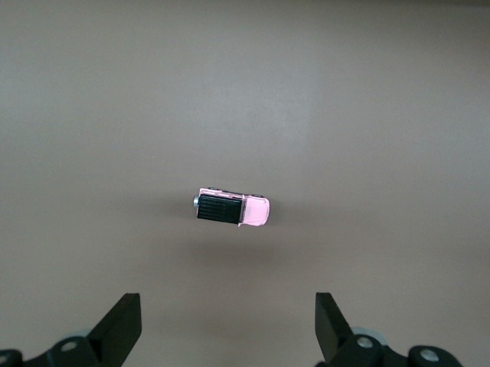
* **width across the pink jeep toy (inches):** 2
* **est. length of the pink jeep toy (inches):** 5
